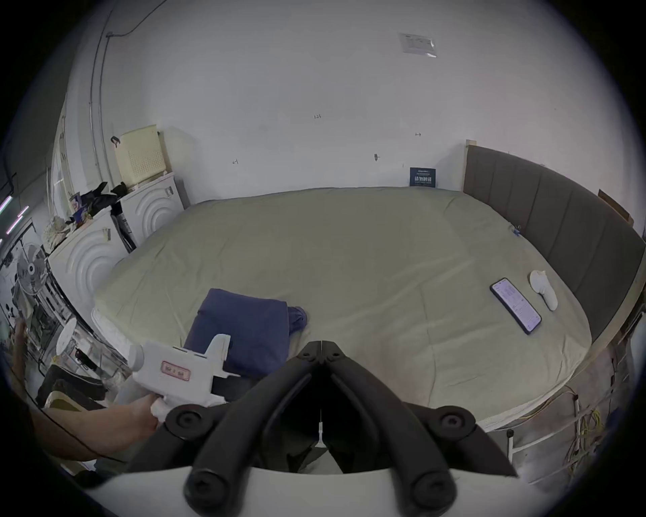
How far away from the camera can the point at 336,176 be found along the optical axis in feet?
3.82

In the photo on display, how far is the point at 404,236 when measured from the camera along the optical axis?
22.63 inches

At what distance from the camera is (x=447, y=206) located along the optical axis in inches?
29.34

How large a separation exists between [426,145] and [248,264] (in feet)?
3.90

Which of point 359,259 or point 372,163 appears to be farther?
point 372,163

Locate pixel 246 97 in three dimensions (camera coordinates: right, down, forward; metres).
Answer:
(-0.511, -1.070, 0.904)

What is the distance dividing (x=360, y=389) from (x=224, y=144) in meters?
1.57

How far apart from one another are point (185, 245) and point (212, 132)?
0.97 meters

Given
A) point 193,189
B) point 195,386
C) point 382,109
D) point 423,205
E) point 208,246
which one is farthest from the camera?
point 193,189

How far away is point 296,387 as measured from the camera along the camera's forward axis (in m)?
0.07

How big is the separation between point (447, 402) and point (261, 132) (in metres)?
1.49

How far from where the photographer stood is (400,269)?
1.492ft

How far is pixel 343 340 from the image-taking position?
32.3cm

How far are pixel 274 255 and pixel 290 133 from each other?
36.40 inches

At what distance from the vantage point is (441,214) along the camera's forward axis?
67.4 cm

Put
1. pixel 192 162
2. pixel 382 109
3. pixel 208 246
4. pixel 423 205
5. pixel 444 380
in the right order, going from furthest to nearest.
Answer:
pixel 192 162
pixel 382 109
pixel 423 205
pixel 208 246
pixel 444 380

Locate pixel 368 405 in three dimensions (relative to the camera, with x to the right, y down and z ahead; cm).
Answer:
(1.6, 5.0, 5.2)

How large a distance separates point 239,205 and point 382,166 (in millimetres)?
917

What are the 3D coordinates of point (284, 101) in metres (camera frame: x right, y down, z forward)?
(-0.241, -0.981, 0.913)

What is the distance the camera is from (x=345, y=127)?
38.33 inches

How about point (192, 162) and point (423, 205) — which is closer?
point (423, 205)

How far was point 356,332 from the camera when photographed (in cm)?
33.4

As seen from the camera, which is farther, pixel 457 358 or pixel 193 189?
pixel 193 189
